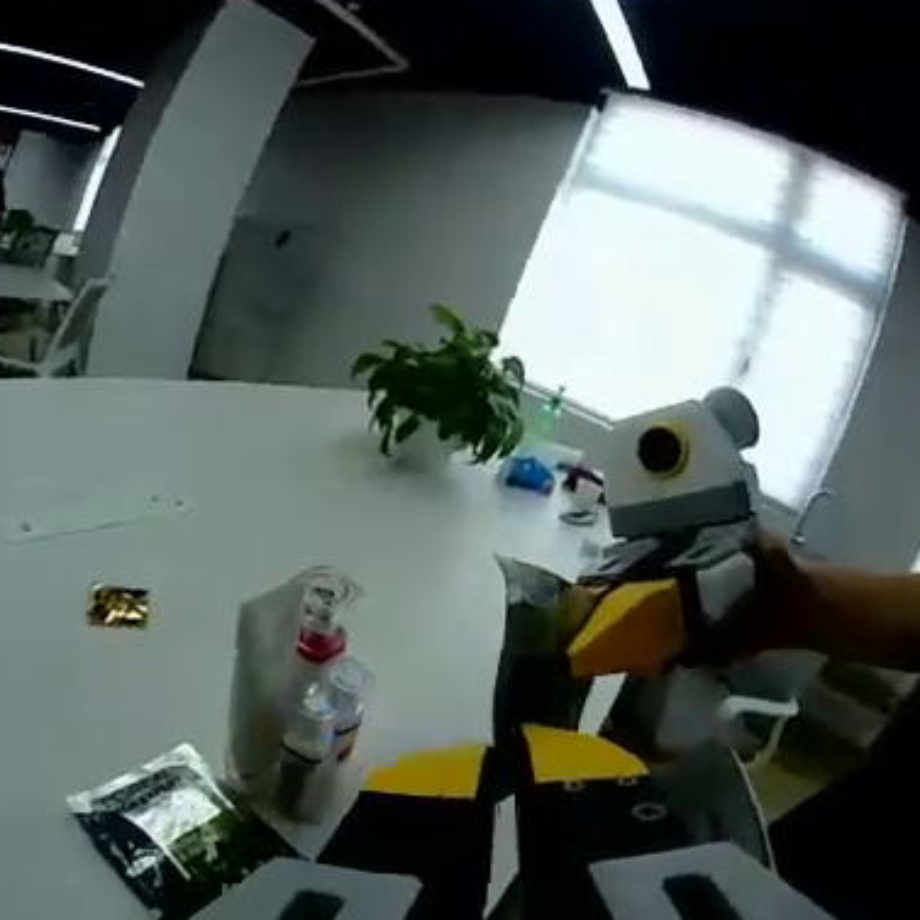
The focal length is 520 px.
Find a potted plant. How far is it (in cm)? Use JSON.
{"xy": [440, 396], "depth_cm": 103.5}
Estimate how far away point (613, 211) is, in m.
2.330
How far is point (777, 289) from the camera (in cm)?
204.3
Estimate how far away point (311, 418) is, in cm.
122.6
